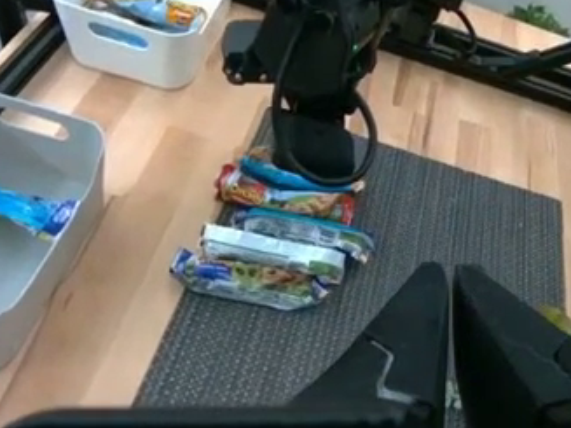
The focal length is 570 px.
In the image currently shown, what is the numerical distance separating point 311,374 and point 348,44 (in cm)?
26.5

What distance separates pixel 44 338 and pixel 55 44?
32.2 cm

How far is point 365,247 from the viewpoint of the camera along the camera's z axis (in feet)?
1.734

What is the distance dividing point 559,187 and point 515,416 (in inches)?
25.48

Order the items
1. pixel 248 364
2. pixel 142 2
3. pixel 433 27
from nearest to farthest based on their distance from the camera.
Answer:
1. pixel 248 364
2. pixel 142 2
3. pixel 433 27

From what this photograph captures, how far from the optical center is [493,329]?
7.3 centimetres

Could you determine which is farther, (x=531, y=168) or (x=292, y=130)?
(x=531, y=168)

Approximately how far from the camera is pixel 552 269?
0.564 metres

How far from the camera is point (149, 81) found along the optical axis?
623 millimetres

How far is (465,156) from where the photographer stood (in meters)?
0.639

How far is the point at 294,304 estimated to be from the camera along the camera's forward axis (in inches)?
19.59

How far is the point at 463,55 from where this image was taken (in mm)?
712

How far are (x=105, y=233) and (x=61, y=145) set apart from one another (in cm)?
8.2

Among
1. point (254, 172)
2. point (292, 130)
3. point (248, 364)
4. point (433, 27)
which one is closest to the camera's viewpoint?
point (292, 130)

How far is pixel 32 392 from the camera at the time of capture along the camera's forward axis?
1.474 ft

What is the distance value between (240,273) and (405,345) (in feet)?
1.405

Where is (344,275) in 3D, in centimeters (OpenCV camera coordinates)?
(5.7, 5.7, 53.1)

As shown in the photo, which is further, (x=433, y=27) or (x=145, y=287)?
(x=433, y=27)

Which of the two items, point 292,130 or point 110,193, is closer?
point 292,130

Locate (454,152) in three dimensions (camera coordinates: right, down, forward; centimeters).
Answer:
(19.9, -7.1, 64.0)

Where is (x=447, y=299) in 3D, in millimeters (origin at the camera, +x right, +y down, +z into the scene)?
(25, 13, 86)

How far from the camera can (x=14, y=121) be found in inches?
22.53

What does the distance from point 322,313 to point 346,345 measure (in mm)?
35
